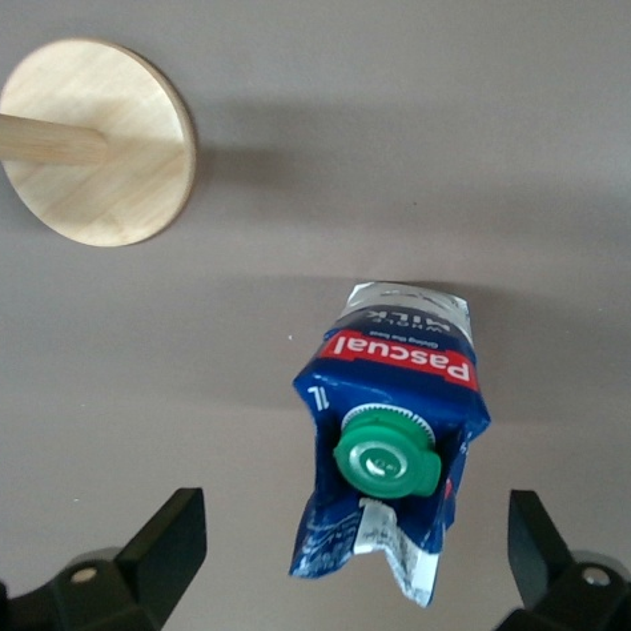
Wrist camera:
The width across the green cap near <386, 455> works out to 3.2 centimetres.
Of the wooden stand near <89, 133> and the green cap near <386, 455>, the lower depth value goes to the green cap.
The vector from the wooden stand near <89, 133> to the green cap near <386, 455> has a length of 27.6 centimetres.
